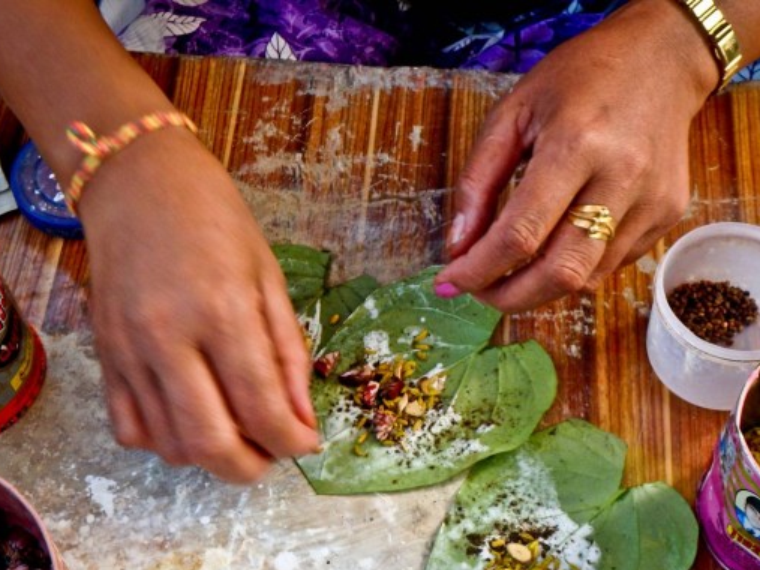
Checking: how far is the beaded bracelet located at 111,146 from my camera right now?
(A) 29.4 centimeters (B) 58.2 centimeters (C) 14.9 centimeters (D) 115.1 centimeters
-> (B) 58.2 centimeters
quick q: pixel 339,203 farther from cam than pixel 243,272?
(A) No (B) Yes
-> (B) Yes
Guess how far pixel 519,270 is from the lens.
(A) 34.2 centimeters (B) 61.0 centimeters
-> (B) 61.0 centimeters
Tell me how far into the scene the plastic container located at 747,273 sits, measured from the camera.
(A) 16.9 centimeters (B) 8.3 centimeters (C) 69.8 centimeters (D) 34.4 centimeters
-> (C) 69.8 centimeters
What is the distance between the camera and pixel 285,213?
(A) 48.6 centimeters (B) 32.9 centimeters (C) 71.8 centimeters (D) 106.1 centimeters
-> (C) 71.8 centimeters
